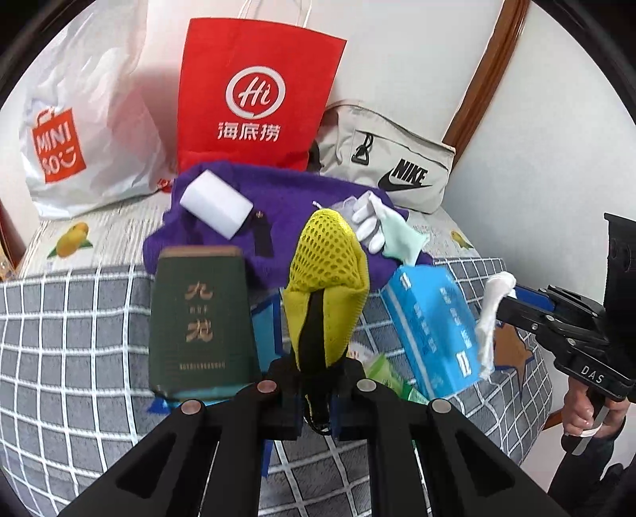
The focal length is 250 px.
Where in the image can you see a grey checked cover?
(59,338)

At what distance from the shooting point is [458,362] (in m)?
0.20

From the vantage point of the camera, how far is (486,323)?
0.12m

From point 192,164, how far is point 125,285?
23.5cm

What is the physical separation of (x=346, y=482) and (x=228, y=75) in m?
0.48

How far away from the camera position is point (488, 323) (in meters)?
0.12

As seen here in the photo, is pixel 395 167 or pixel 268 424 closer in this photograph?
pixel 268 424

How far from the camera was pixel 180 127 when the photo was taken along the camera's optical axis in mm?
276

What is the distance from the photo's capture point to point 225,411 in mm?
68

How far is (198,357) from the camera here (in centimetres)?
14.1

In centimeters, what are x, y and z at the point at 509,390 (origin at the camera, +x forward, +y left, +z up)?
(24.6, -29.2, -17.1)

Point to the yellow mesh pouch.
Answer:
[328,286]

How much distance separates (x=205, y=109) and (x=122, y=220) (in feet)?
0.65

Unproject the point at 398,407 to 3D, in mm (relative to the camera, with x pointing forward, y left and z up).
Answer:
(67, -27, -42)

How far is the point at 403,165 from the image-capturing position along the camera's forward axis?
16.47 inches

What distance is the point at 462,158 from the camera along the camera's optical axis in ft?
1.97

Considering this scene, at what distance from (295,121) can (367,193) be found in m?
0.16

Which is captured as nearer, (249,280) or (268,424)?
(268,424)

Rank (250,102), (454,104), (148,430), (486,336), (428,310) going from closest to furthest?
(486,336), (148,430), (428,310), (250,102), (454,104)

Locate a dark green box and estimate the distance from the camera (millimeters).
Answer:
[199, 317], 157 millimeters
